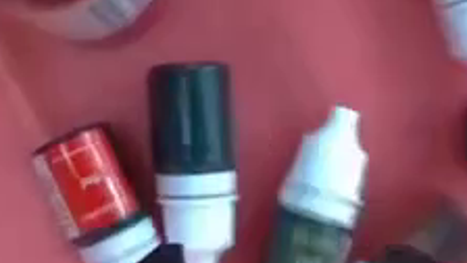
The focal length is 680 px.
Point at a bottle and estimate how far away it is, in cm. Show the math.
Pixel: (326, 178)
Endpoints: (279, 202), (355, 223)
Span in pixels = √((355 − 279)² + (223 − 202)²) = 79 px
True span ≈ 1.8 cm
Depth = focal length × true span / span in pixels = 680 × 1.8 / 79 = 15.5 cm
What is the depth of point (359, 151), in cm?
15.8
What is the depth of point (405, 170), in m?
0.165
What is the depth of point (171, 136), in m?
0.147
